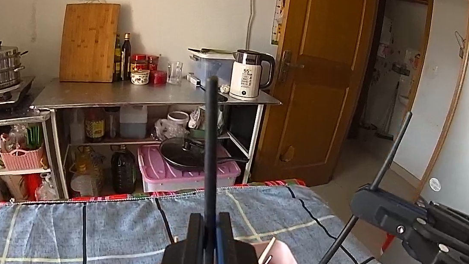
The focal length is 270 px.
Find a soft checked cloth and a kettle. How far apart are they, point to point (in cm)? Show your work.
Soft checked cloth: at (31, 261), depth ≈ 35.2 cm
Kettle: at (245, 78), depth ≈ 121.7 cm
Gap across the image ≈ 72.3 cm
Depth gap = 121.7 - 35.2 = 86.5 cm
Distance = sqrt(gap across the image^2 + depth gap^2) = sqrt(72.3^2 + 86.5^2) = 112.7 cm
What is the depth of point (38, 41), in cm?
114.6
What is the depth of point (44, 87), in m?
1.14
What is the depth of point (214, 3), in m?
1.40
